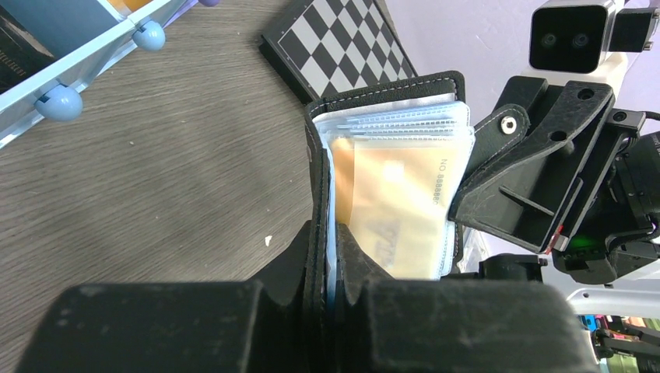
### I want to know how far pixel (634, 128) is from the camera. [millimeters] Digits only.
183

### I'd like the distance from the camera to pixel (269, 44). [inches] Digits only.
12.8

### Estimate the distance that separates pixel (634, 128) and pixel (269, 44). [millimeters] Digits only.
288

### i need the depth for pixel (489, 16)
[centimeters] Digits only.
59.8

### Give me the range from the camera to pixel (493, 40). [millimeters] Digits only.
608

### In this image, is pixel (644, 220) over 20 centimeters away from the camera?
Yes

